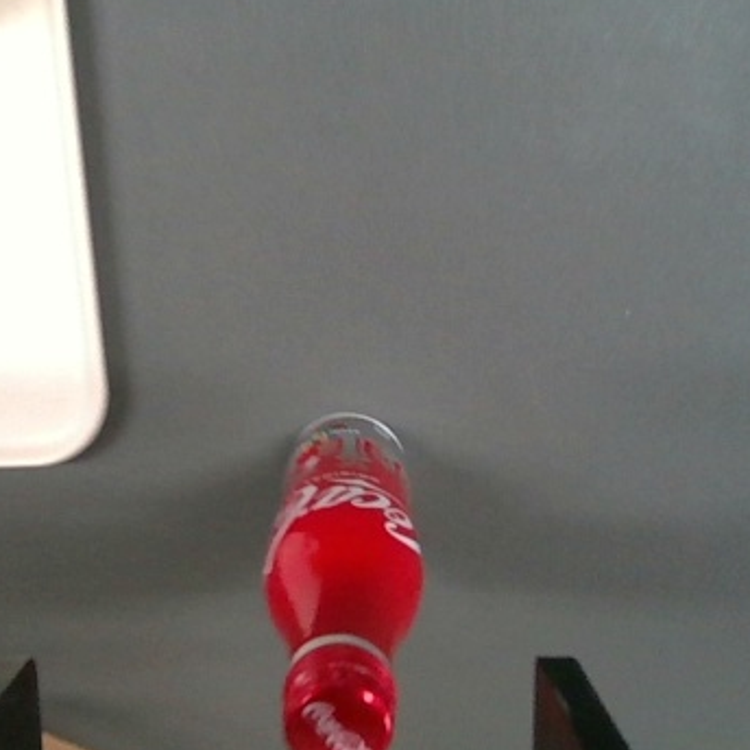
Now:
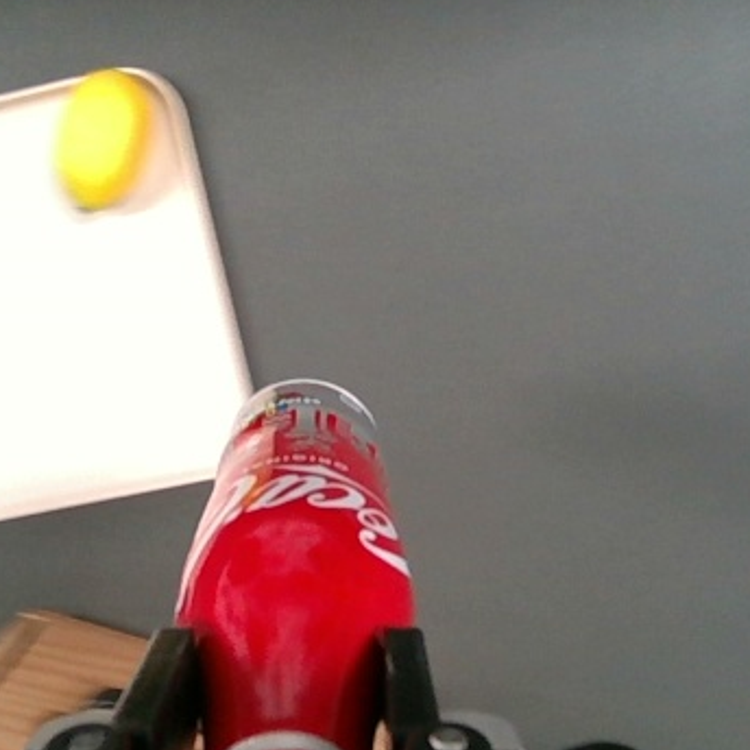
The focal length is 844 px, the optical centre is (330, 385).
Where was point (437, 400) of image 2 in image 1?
[386, 398]
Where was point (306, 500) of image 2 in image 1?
moved
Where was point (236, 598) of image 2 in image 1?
moved
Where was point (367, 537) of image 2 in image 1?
moved
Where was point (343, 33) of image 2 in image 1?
out of view
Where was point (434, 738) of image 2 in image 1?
on the gripper
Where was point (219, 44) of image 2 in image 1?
out of view
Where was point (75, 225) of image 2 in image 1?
out of view
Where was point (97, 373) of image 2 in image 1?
out of view
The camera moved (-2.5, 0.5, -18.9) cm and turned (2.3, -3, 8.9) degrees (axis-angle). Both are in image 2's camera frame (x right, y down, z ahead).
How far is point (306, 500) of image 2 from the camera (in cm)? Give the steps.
In image 1: it moved, so can't triangulate
Depth: about 17.5 cm
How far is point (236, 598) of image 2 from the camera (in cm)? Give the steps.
In image 1: it moved, so can't triangulate
Depth: about 14.9 cm
